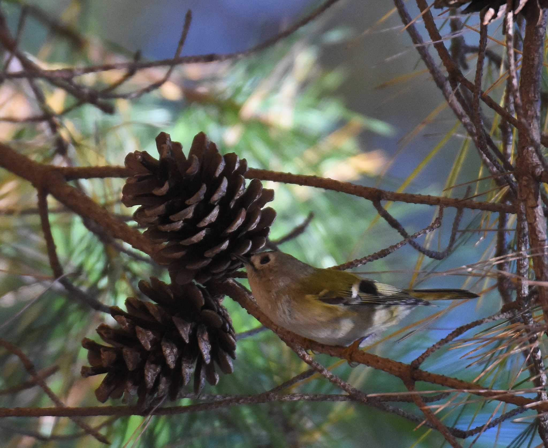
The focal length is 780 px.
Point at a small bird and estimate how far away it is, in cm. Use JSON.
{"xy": [330, 299], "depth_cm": 33.0}
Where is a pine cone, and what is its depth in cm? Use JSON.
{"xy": [162, 344], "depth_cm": 26.5}
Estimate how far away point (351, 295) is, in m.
0.335
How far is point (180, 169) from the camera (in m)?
0.282
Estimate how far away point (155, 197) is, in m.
0.281
